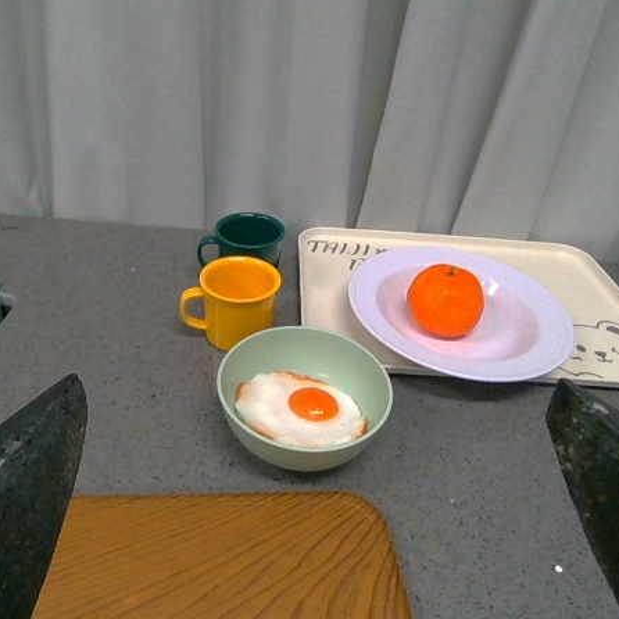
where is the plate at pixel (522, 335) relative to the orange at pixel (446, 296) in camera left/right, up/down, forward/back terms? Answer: right: 0.092 m, then down: 0.041 m, then forward: 0.034 m
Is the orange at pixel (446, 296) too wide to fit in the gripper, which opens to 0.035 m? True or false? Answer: true
